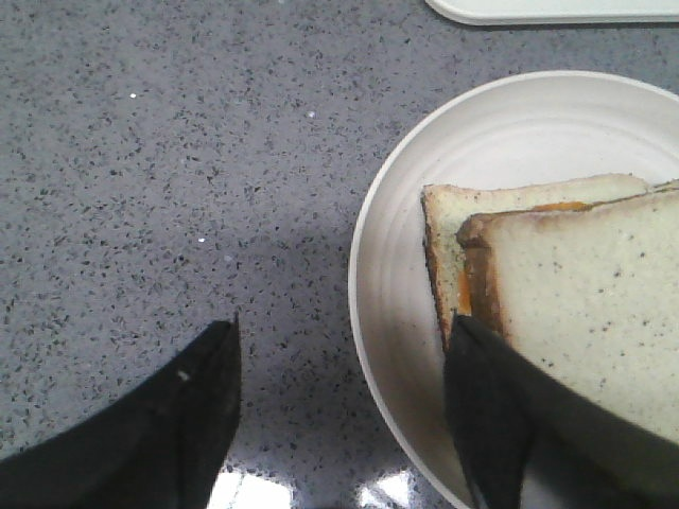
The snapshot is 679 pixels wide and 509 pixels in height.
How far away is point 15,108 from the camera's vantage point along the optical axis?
0.253 meters

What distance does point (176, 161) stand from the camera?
0.247 metres

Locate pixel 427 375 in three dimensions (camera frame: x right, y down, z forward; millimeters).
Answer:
(36, 60, 217)

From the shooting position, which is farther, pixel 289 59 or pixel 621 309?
pixel 289 59

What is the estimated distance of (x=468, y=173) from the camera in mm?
241

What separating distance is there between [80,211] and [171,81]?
0.252 ft

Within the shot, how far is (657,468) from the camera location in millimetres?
63

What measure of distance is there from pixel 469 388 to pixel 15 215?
222 mm

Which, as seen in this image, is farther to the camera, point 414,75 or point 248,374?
point 414,75

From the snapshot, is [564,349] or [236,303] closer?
[564,349]

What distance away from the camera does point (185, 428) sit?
8.3 centimetres

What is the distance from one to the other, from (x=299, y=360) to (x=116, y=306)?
8.3 cm

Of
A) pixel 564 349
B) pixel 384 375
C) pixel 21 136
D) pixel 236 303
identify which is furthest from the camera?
pixel 21 136

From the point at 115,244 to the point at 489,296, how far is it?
163 millimetres

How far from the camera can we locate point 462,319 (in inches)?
4.46

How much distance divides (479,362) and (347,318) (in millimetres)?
132

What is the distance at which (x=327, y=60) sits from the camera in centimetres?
26.5

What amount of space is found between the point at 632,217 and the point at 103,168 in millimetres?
223

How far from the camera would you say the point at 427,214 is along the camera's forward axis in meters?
0.222

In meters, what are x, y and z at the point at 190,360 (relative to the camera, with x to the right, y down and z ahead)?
(-0.027, 0.023, 0.093)

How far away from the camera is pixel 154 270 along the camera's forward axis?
0.231 meters

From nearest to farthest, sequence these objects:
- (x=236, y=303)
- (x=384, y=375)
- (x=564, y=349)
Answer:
(x=564, y=349) < (x=384, y=375) < (x=236, y=303)

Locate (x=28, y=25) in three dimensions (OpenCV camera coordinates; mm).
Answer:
(-160, -105, 268)
